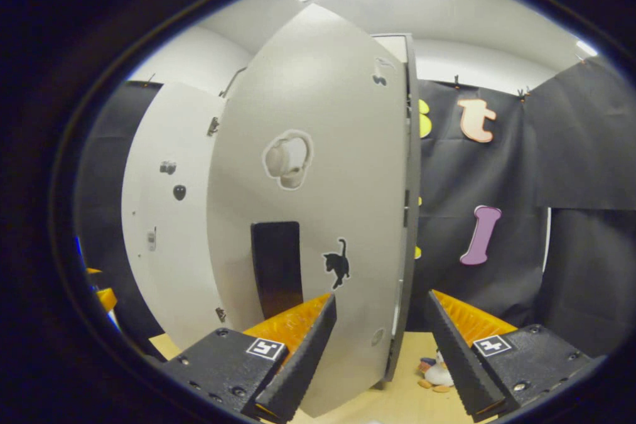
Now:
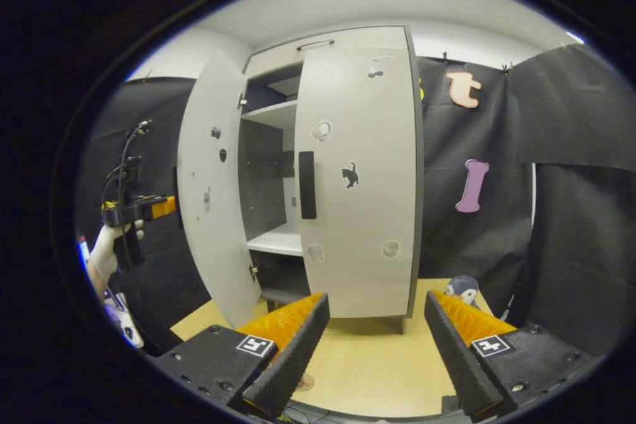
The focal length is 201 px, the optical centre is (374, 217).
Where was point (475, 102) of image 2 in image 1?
[489, 135]
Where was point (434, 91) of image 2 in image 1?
[443, 122]
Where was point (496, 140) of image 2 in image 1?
[510, 181]
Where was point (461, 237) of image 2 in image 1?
[462, 290]
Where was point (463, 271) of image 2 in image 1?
hidden
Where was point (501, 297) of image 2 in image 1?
hidden
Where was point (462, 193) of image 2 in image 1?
[468, 244]
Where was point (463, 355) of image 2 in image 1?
on the gripper
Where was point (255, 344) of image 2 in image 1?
on the gripper
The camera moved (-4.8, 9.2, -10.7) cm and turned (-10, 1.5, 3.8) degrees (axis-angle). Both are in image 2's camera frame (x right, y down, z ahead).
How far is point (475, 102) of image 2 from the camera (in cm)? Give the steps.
In image 1: (489, 135)
Lens distortion: too large to triangulate
Estimated depth ≈ 77.0 cm
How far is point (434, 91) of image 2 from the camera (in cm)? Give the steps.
In image 1: (443, 122)
Lens distortion: too large to triangulate
Estimated depth ≈ 79.9 cm
